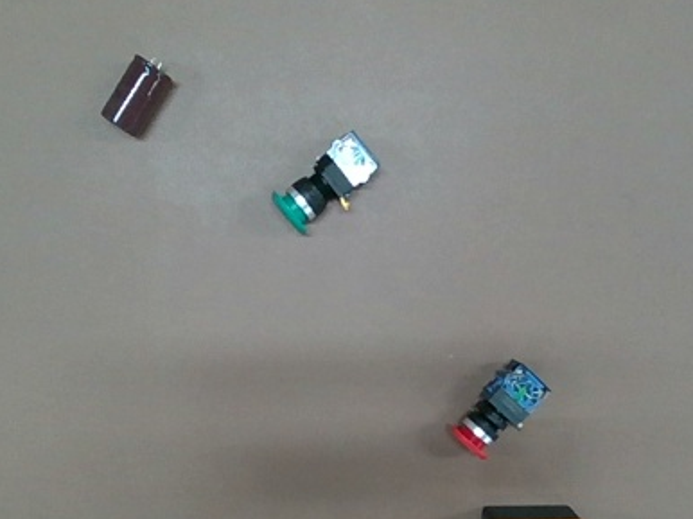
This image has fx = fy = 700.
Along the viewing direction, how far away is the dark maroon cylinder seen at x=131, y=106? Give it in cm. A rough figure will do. 50 cm
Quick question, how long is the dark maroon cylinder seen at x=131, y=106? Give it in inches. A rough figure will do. 2 in
